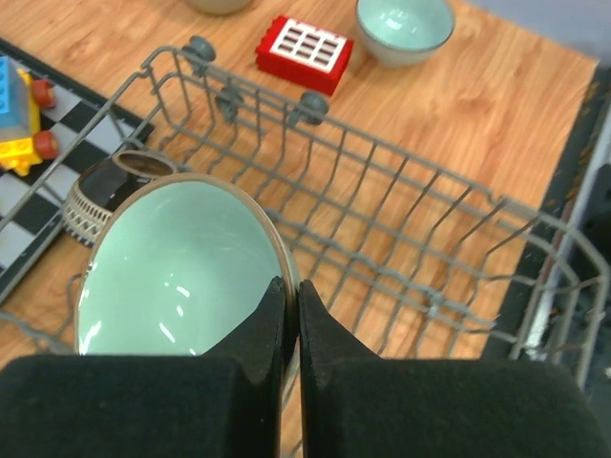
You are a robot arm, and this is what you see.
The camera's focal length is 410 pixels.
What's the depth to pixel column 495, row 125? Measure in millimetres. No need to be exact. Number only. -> 492
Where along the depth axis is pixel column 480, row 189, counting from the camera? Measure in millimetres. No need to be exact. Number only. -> 340
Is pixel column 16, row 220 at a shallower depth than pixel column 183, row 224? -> nope
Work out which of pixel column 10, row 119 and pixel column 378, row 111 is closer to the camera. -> pixel column 10, row 119
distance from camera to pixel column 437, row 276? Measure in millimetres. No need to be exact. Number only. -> 411
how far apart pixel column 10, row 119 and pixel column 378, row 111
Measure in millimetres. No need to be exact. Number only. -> 372
